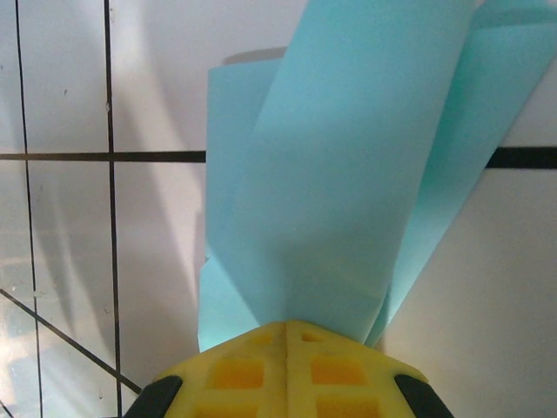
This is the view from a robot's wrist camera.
Work out how far the spot at pixel 327,300 is from the spot at pixel 43,151. (in cm) No need to be exact. Just the number.
18
please estimate depth for the spot at pixel 224,329
(in cm) No need to be exact. Just the number.
11
Give the 3D distance separating the spot at pixel 224,329 and the spot at pixel 35,121. (in cm) No need to be exact. Just the number.
17
Taking depth into account, what's the distance between the spot at pixel 168,125 and the spot at pixel 127,334? (in cm) No need to be exact. Just the number.
9
How far from the camera would you say the spot at pixel 327,300 is? (in cm) No need to be exact. Just the number.
9
What's the z-distance of the spot at pixel 35,121 from the camera? (in cm) No need to be exact. Just the number.
19
What's the range from the camera to the spot at pixel 168,125? (in cm) No need to be exact. Just the number.
12
